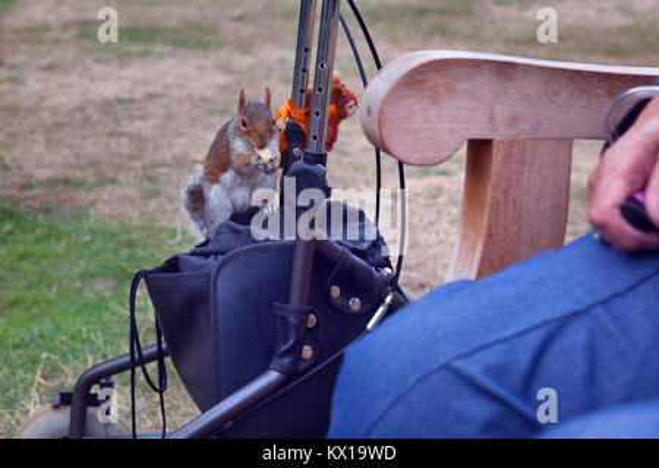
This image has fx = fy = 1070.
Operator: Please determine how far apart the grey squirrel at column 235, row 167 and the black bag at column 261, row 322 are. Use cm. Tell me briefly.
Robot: I get 25 cm.
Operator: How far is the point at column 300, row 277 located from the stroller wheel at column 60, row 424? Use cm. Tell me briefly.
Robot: It's about 64 cm.
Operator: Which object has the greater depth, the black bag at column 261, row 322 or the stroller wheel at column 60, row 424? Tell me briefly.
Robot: The stroller wheel, it's more distant.
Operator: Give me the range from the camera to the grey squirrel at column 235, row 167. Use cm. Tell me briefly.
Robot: 151 cm, roughly.
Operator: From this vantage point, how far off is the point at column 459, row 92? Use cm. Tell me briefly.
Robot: That's 131 cm.
